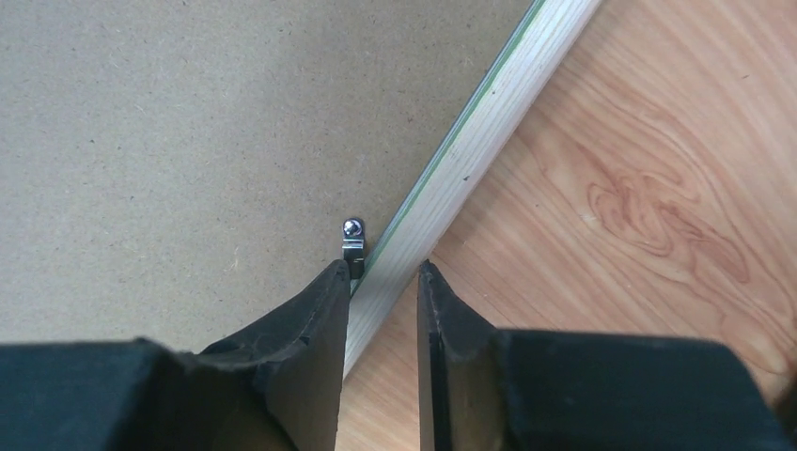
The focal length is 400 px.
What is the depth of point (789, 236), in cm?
16.3
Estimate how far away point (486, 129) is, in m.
0.132
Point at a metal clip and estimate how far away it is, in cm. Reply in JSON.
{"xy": [352, 225], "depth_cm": 14.9}
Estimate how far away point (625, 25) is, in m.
0.142
